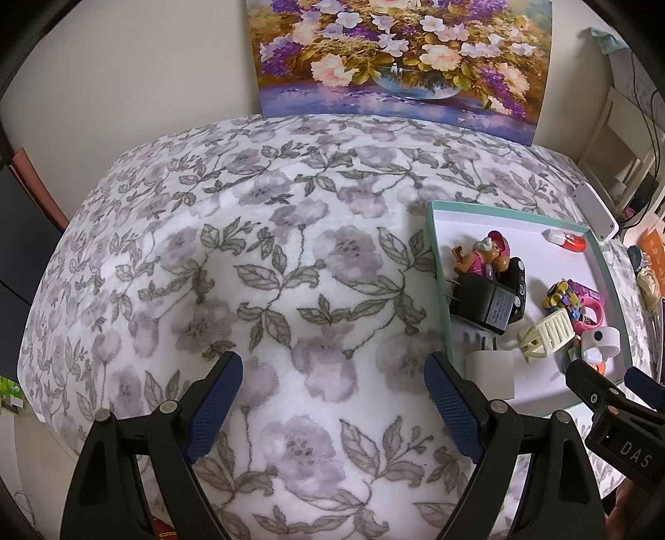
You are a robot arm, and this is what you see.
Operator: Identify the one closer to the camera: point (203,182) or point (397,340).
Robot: Point (397,340).
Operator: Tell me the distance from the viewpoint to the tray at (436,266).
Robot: 230 mm.
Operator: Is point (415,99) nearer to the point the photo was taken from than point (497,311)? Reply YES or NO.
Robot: NO.
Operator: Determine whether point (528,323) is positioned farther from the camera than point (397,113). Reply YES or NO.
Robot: NO.
